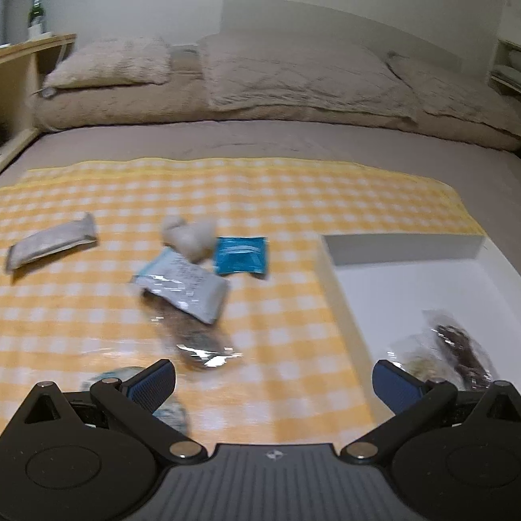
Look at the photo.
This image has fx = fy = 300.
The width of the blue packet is 6.5 centimetres.
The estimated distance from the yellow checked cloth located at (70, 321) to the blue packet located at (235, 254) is 21.0 centimetres.
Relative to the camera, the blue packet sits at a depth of 35.8 centimetres.
